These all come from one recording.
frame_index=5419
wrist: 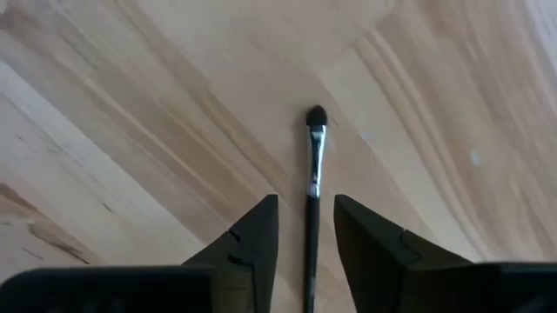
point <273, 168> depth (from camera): 122 mm
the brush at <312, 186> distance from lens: 125 mm
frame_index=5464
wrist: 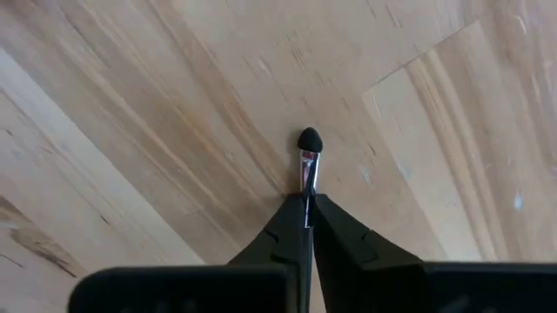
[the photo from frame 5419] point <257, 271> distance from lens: 61 mm
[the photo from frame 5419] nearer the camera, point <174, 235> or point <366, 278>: point <366, 278>
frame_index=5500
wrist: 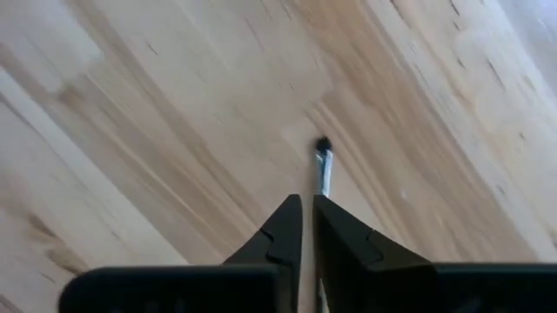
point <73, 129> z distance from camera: 146 mm
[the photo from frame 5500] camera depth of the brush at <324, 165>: 158 mm
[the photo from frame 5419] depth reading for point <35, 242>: 130 mm
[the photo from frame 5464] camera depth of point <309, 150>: 92 mm
